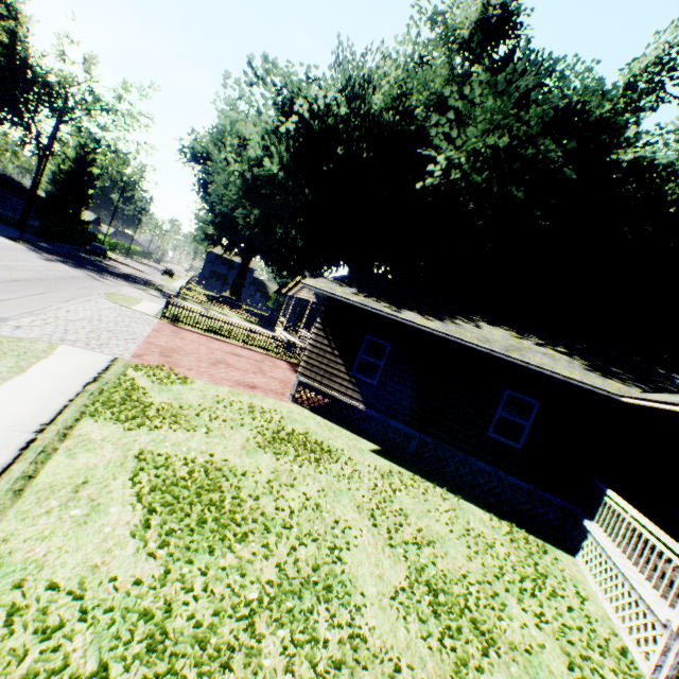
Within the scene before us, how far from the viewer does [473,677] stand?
430 centimetres

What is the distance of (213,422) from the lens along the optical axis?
8.77m

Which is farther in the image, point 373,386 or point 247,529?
point 373,386

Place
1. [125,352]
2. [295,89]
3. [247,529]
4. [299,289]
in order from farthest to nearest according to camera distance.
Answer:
[299,289] → [295,89] → [125,352] → [247,529]

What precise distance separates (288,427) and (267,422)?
0.68 metres

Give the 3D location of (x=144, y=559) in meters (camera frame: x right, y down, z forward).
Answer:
(-2.39, 2.70, 4.16)

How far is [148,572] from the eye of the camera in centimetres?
401

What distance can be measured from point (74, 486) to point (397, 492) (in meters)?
6.82

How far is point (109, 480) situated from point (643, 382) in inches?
549

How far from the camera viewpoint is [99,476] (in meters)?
5.26

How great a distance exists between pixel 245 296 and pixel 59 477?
7281cm

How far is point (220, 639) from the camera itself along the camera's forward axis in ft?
11.8

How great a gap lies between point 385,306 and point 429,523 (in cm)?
673

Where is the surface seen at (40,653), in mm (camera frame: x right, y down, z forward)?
(-2553, 2680, 2902)

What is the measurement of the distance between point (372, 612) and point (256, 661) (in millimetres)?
1850

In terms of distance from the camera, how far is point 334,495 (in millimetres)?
7484

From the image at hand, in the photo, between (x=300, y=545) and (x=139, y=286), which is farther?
(x=139, y=286)

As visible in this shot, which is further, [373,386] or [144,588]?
[373,386]

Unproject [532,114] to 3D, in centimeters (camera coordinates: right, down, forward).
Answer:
(584, -683, 1029)

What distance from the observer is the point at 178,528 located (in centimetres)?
480

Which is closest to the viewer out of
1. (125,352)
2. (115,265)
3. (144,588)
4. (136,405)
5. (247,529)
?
(144,588)

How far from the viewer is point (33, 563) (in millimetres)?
3609

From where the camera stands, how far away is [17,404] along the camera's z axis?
6.12 meters
